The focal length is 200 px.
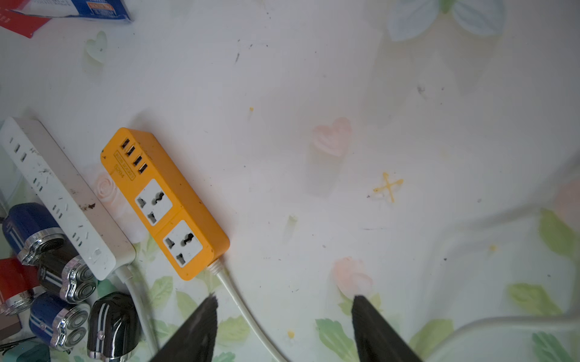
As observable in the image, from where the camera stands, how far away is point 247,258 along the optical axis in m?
0.223

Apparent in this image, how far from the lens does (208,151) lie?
22.4 centimetres

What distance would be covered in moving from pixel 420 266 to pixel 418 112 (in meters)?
0.130

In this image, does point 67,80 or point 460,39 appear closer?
point 460,39

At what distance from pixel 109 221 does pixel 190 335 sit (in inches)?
10.43

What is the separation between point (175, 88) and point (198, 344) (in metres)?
0.238

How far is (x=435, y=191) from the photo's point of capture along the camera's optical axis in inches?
7.13

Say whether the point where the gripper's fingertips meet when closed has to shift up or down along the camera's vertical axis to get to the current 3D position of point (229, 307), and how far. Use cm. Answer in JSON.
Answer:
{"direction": "down", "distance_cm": 7.6}

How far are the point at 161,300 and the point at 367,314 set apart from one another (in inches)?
10.58

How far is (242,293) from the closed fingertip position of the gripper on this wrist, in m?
0.153

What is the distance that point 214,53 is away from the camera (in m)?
0.215

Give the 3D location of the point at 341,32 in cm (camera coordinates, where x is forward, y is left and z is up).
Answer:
(18.8, -5.3, 13.6)

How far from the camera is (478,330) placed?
0.182m

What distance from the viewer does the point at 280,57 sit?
20.1cm

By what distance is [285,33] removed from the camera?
0.198 meters

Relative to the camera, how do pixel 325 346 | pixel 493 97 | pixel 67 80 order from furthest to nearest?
pixel 67 80 → pixel 325 346 → pixel 493 97

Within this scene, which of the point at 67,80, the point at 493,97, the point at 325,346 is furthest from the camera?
the point at 67,80

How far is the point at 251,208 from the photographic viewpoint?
218mm

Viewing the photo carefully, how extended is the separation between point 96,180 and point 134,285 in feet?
0.446

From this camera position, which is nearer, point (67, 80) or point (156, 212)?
point (156, 212)

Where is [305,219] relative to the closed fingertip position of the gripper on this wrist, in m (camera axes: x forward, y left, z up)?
(0.112, -0.020, 0.022)

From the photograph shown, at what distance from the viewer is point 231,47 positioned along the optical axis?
0.211 m

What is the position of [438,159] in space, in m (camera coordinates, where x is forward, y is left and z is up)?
(0.179, -0.135, 0.024)

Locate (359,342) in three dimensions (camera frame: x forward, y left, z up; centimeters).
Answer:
(8.7, -3.2, -6.1)

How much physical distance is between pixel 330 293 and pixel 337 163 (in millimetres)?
123

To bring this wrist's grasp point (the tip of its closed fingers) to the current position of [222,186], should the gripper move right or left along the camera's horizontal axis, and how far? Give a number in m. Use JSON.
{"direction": "left", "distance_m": 0.069}
